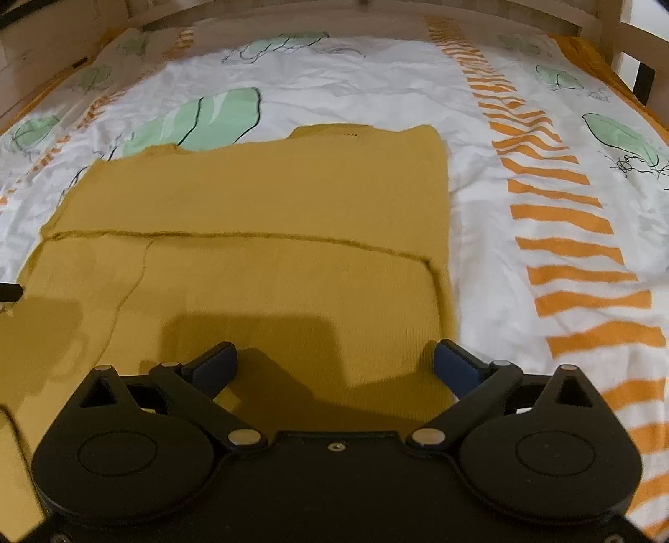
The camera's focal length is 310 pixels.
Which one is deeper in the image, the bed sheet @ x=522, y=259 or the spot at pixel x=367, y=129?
My answer is the spot at pixel x=367, y=129.
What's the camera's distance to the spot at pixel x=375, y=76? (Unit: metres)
0.381 metres from the camera.
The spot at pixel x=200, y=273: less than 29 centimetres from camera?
Yep
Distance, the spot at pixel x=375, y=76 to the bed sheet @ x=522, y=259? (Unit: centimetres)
That's roughly 35.0 centimetres.
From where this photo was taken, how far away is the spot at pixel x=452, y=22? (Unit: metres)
Roughly 0.628 metres.
